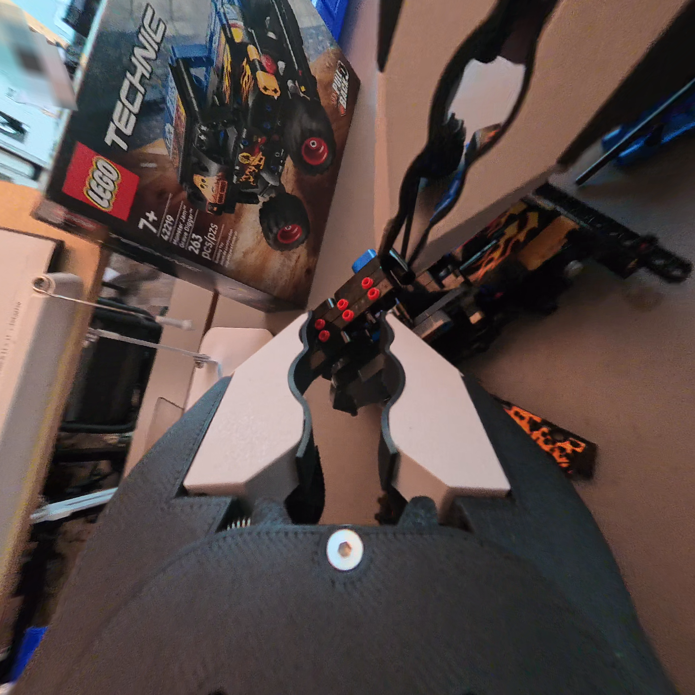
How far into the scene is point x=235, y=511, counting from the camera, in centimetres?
Its depth is about 6.1 centimetres.
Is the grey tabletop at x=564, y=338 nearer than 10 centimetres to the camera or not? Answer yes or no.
No.
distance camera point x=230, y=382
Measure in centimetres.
About 9.1 centimetres from the camera.
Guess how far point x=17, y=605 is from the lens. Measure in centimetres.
About 133.7 centimetres.
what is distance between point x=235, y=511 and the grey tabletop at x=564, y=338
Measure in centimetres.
~17.8 centimetres
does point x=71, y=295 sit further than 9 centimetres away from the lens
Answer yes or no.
Yes.
